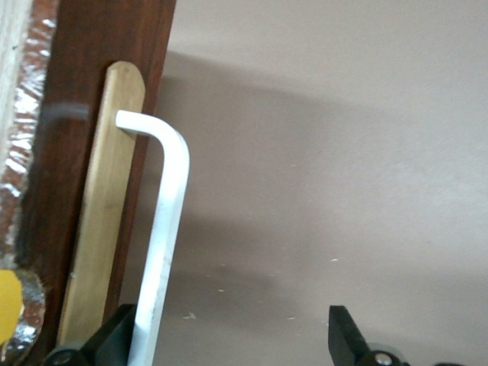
[request] Up or down relative to the camera picture to get the arm pointing at the yellow block seen at (6, 302)?
A. up
B. down
[reply] A. up
[request] Relative to my fingertips, how far to the side is the yellow block seen at (6, 302)?
A. left 10.9 centimetres
B. right 10.9 centimetres
[reply] A. left 10.9 centimetres
